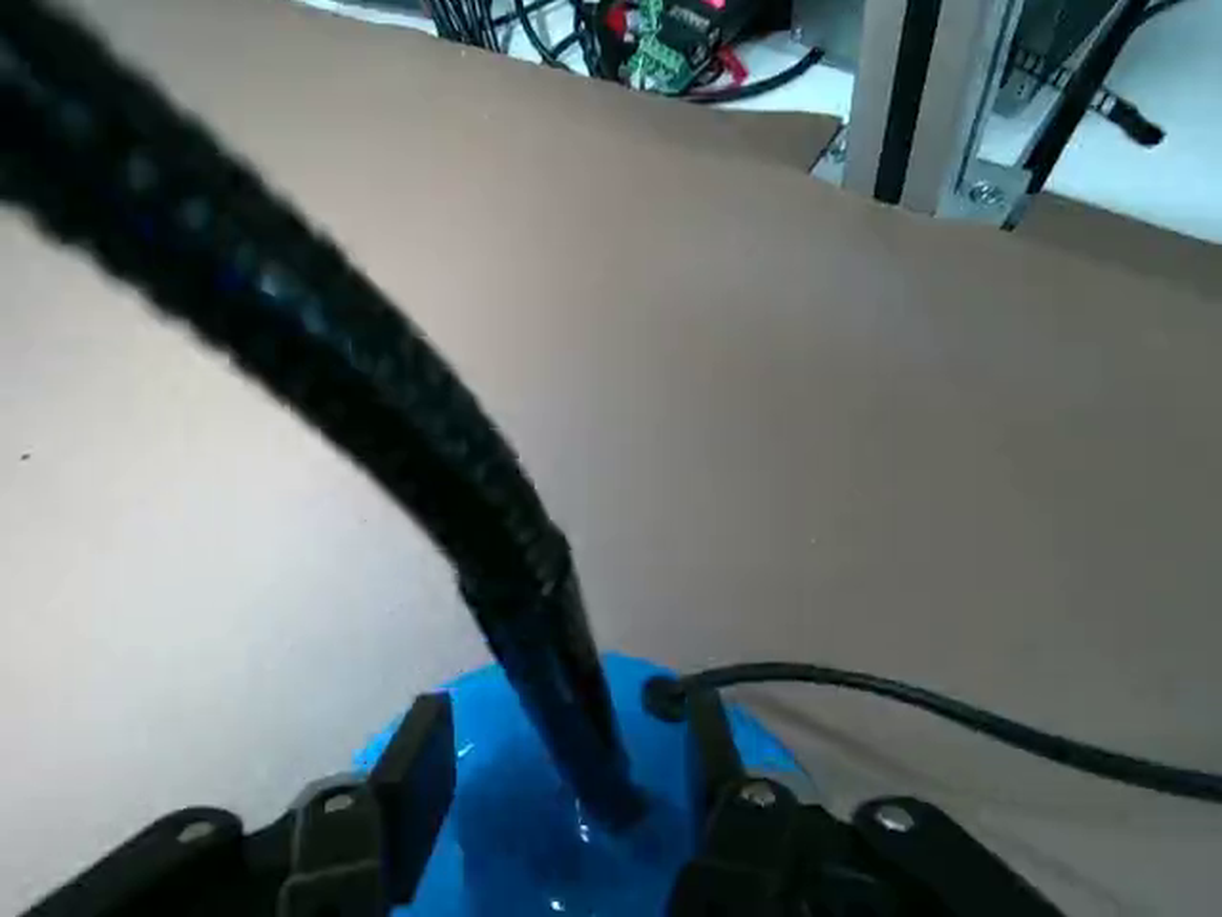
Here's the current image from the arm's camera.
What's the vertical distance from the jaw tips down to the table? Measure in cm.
3.9 cm
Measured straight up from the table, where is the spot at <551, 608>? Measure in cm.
12.1 cm
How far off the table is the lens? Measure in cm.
19.6 cm
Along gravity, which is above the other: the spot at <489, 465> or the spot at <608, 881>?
the spot at <489, 465>
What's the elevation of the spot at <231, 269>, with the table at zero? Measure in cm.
16.8 cm
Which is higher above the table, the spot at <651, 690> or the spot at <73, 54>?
the spot at <73, 54>
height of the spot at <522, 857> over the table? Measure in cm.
2.7 cm
